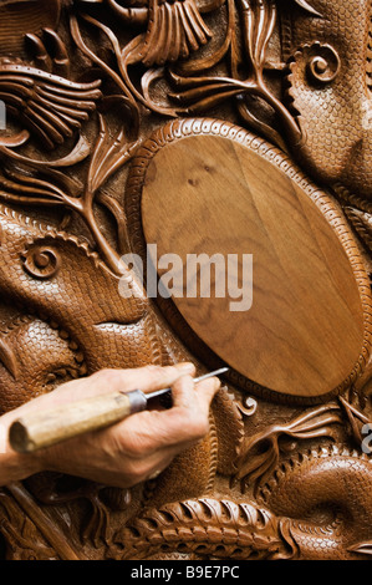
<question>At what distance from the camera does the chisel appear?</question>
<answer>Roughly 75.1 cm</answer>
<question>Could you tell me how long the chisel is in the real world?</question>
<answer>Roughly 19.0 cm</answer>
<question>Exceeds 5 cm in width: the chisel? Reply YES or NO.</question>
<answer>NO</answer>
